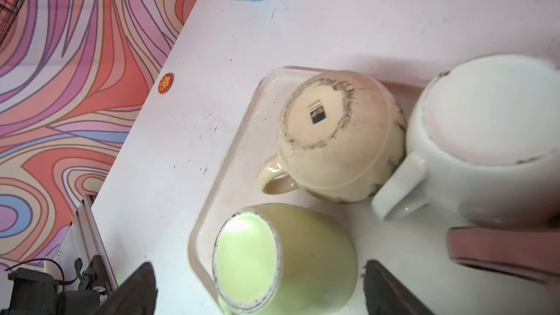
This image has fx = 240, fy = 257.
Which way the pink mug at pixel x=525, y=258 moves to reach the green mug at pixel x=283, y=262, left or right in the image: left.
In this photo, the way the tray at pixel x=249, y=121 must go, left or right, to reach the pink mug at pixel x=525, y=258 is right.
Along the image's vertical axis, the tray at pixel x=249, y=121 is displaced from the pink mug at pixel x=525, y=258 in this direction: up.
the green mug at pixel x=283, y=262 is the destination; in depth from the camera, the tray at pixel x=249, y=121 goes closer
Vertical direction of the tray at pixel x=249, y=121 from the green mug at pixel x=283, y=262 in the frame: up
versus the tray at pixel x=249, y=121, the pink mug at pixel x=525, y=258 in camera depth: closer
